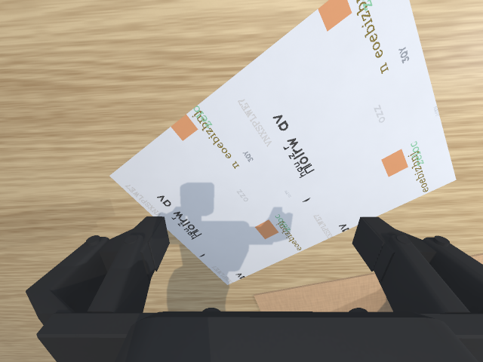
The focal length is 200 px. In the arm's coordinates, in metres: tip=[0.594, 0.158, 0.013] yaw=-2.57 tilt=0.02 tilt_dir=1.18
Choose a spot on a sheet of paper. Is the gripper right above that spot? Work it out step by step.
Sheet of paper: at (299, 142)
Where the gripper would land: (253, 156)
Offset right in the picture ≈ 0.044 m
Offset up in the picture ≈ 0.015 m
Picture right, in the arm's axes = (cos(yaw), sin(yaw)) = (cos(-2.57), sin(-2.57)) = (-0.841, -0.541)
Picture up, in the arm's axes = (-sin(yaw), cos(yaw)) = (0.541, -0.841)
Move = offset right · picture right + offset up · picture up = 0.044 · (-0.841, -0.541) + 0.015 · (0.541, -0.841) = (-0.029, -0.036) m
New position = tip + move = (0.594, 0.158) + (-0.029, -0.036) = (0.565, 0.122) m
Length of the move = √((-0.029)² + (-0.036)²) = 0.046 m
Lined up (within 0.02 m)? 0.046 ≥ 0.02, so no
